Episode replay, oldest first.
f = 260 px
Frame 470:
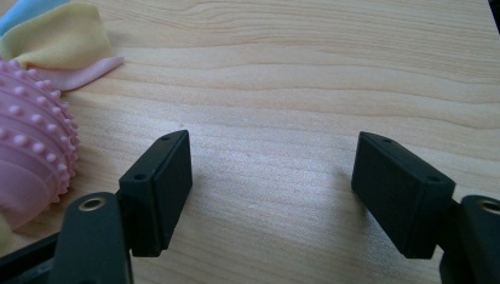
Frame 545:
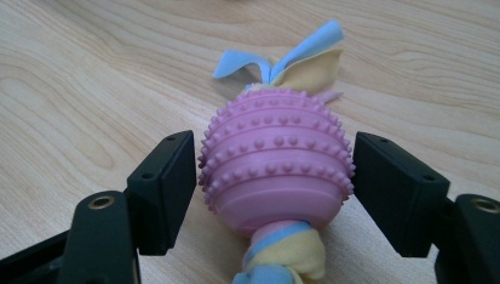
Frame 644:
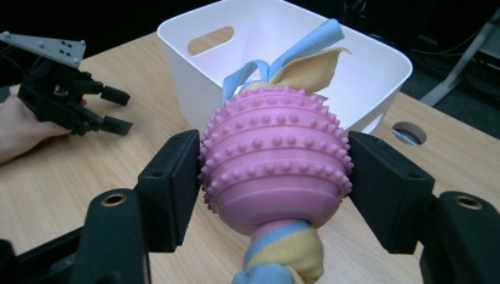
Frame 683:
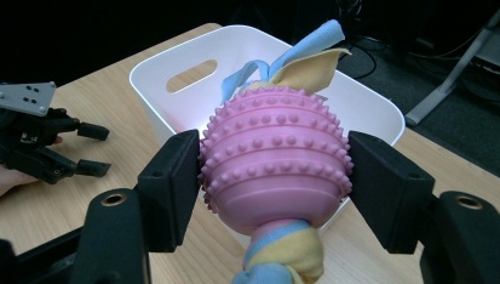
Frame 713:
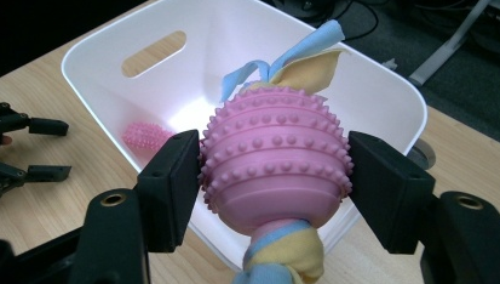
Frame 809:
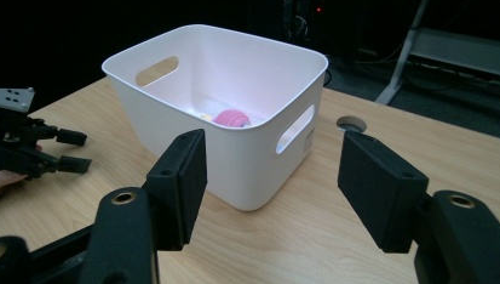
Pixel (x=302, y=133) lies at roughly 32.1 cm from the camera.
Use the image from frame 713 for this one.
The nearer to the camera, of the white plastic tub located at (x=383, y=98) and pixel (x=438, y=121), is the white plastic tub located at (x=383, y=98).
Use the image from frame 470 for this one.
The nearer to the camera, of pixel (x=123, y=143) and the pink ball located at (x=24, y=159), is the pink ball located at (x=24, y=159).
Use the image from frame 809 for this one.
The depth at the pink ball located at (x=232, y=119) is 42.8 cm.
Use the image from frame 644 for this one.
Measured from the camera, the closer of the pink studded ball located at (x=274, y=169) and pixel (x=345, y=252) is the pink studded ball located at (x=274, y=169).
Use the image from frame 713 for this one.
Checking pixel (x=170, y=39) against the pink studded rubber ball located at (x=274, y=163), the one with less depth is the pink studded rubber ball located at (x=274, y=163).
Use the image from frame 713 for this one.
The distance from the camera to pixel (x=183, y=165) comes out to 8.0 cm.
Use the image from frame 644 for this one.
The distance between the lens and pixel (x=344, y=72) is 34.5 cm.
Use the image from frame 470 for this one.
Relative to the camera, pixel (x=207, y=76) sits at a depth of 13.1 cm.
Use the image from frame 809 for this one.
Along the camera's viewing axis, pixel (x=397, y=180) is 7.0 cm out.
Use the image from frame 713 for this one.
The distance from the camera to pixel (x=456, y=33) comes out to 126.5 cm.
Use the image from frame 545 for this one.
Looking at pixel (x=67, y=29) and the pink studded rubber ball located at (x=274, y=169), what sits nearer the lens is the pink studded rubber ball located at (x=274, y=169).
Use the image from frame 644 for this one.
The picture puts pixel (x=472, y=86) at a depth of 150.1 cm.
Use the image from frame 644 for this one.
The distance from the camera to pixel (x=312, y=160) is 7.9 cm.
